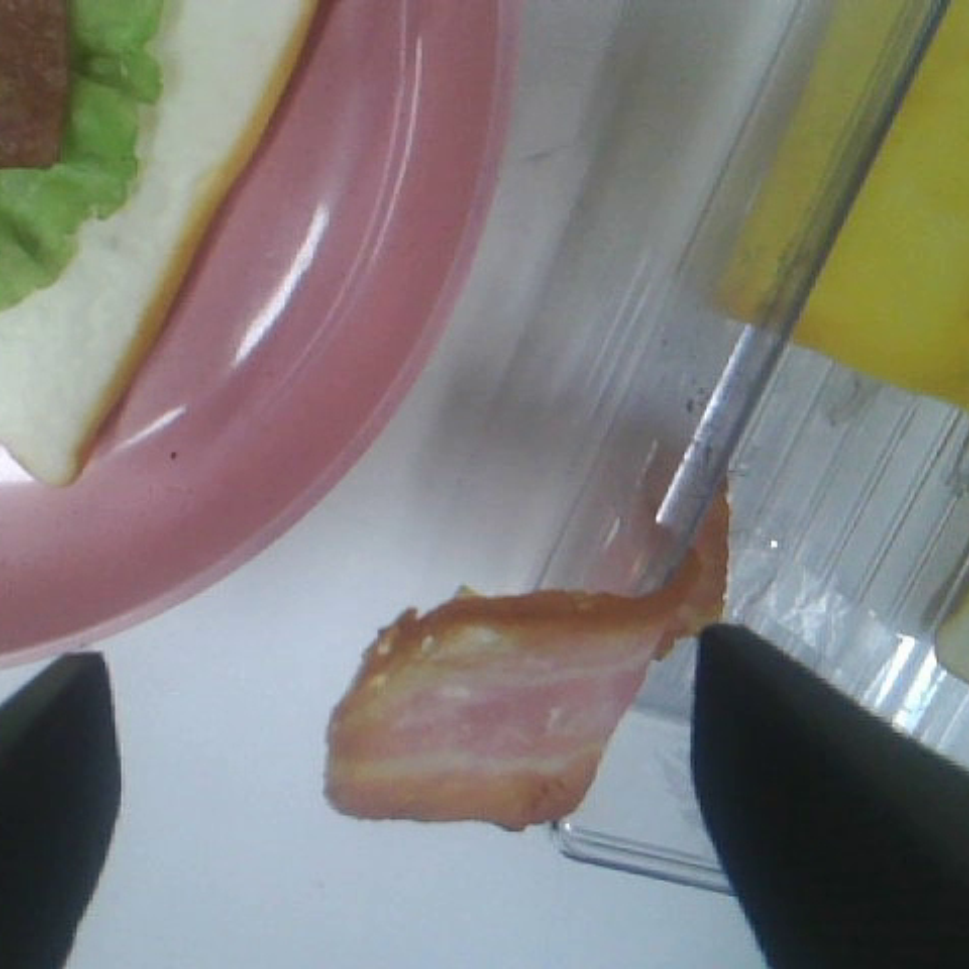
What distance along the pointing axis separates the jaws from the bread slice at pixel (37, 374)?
About 6.3 cm.
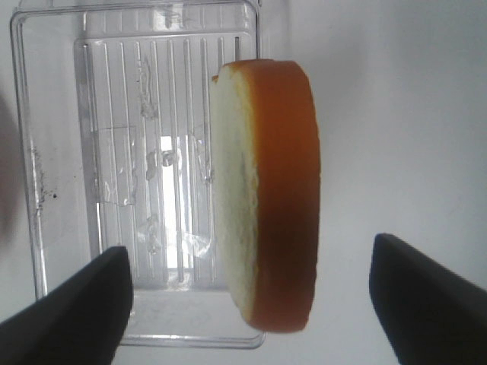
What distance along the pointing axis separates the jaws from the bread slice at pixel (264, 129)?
About 0.8 cm.
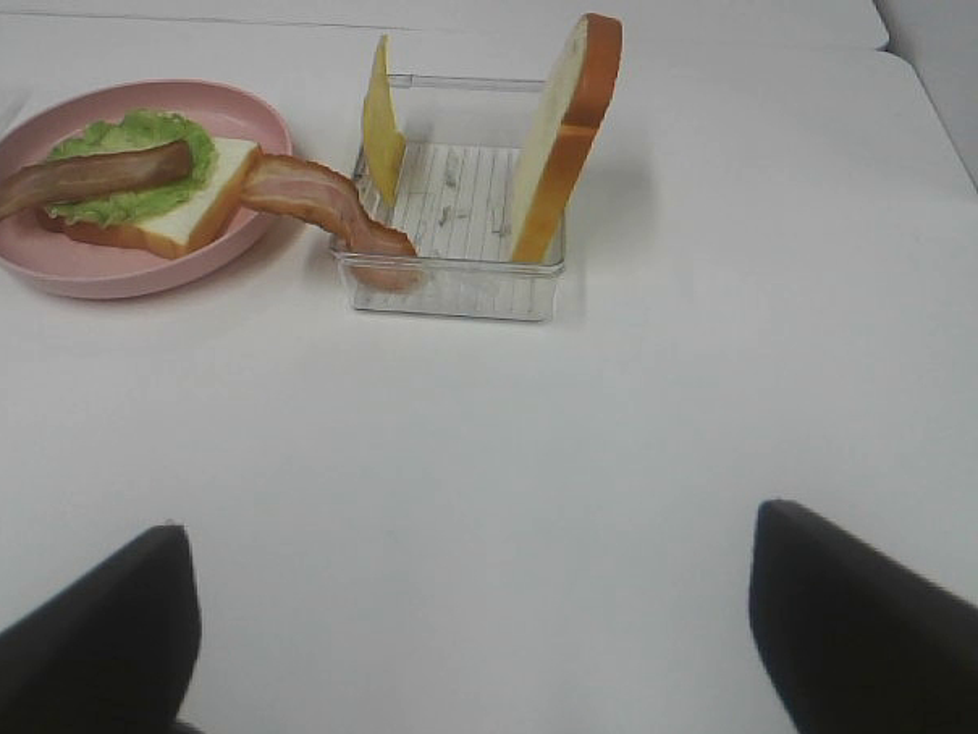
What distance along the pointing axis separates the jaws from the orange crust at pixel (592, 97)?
About 32.2 cm.
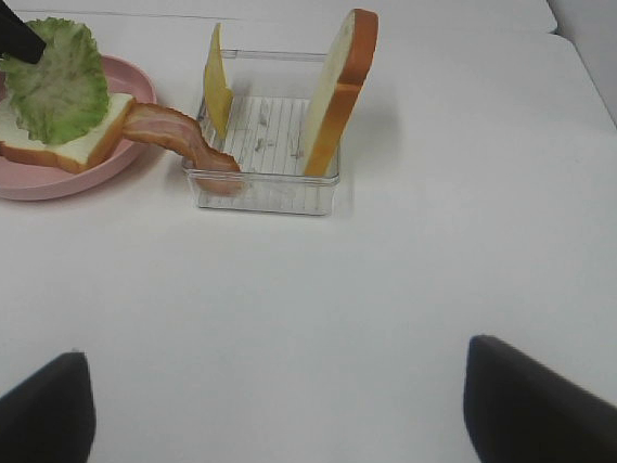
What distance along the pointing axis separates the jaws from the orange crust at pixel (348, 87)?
About 32.3 cm.
